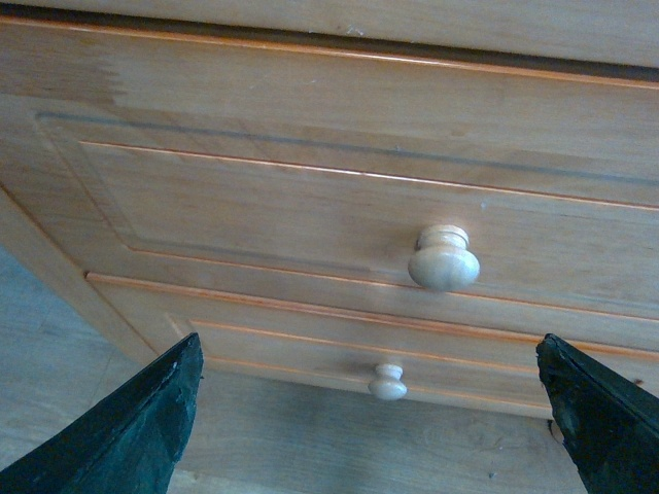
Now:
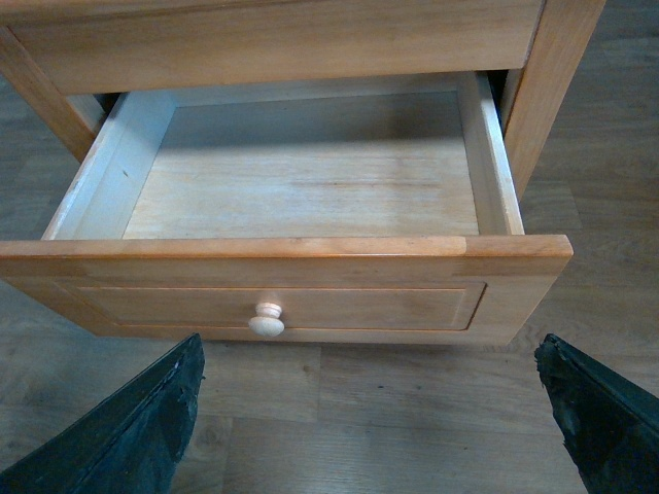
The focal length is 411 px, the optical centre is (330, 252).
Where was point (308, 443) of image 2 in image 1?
out of view
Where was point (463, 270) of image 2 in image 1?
out of view
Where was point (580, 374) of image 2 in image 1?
on the gripper
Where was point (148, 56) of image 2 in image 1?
out of view
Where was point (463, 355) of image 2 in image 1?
out of view
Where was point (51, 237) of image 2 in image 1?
out of view
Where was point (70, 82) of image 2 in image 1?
out of view
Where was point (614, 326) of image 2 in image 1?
out of view
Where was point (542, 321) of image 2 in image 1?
out of view
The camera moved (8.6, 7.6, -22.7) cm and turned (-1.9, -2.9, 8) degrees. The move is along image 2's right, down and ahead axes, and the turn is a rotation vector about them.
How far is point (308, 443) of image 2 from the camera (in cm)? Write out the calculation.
In image 1: out of view, so can't triangulate
Estimated depth ≈ 55.6 cm
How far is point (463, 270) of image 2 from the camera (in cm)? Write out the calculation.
In image 1: out of view, so can't triangulate
Estimated depth ≈ 23.6 cm
